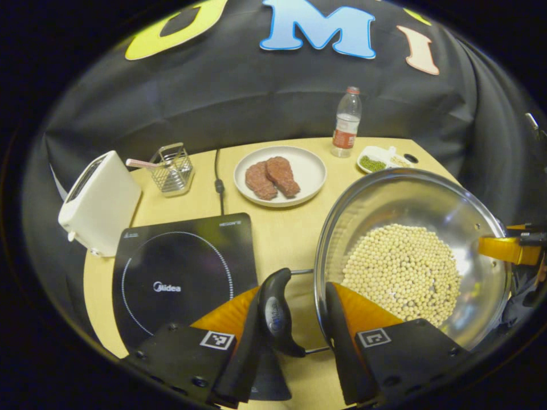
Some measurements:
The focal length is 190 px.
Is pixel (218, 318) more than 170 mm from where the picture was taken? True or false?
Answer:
False
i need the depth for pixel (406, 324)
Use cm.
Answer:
5.5 cm
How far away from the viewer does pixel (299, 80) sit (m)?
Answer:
0.325 m
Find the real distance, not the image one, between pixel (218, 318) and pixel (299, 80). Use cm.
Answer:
47.8 cm
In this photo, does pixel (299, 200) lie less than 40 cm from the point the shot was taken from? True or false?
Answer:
True
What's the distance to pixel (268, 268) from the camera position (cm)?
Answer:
20.1 cm
